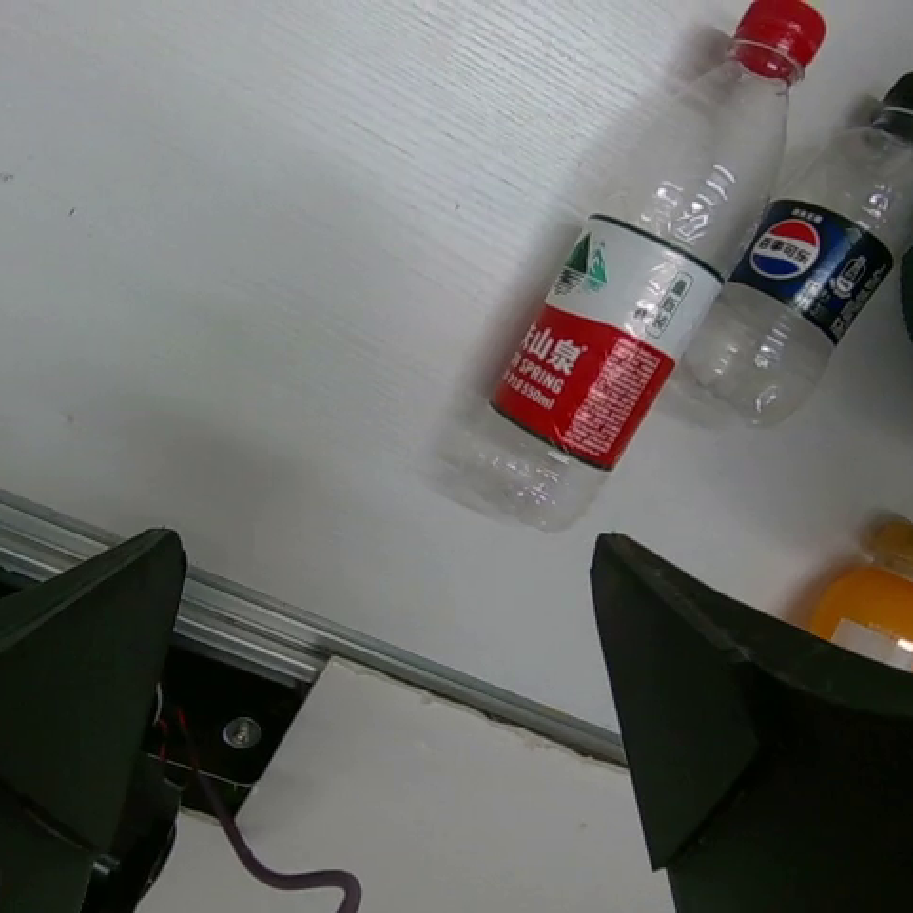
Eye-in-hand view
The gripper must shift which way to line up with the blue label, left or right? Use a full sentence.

In this image, the blue label sits on the gripper's right.

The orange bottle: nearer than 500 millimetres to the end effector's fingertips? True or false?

True.

